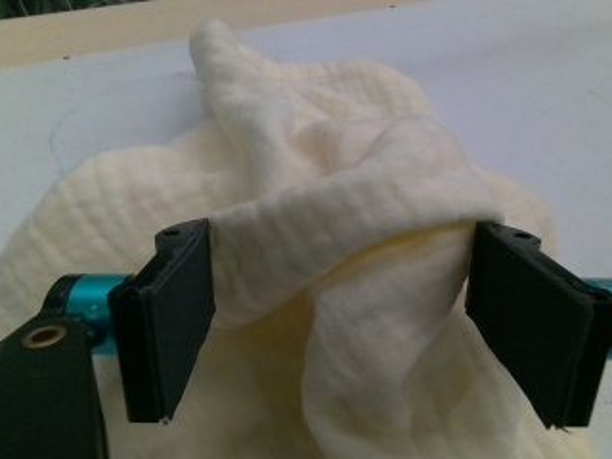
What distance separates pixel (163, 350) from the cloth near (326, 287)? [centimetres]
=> 3.5 centimetres
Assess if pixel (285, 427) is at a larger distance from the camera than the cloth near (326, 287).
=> yes
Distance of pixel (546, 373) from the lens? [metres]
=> 0.073 metres
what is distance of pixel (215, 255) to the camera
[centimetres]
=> 9.8 centimetres
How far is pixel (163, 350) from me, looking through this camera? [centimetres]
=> 7.1 centimetres
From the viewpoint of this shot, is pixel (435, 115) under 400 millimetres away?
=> yes
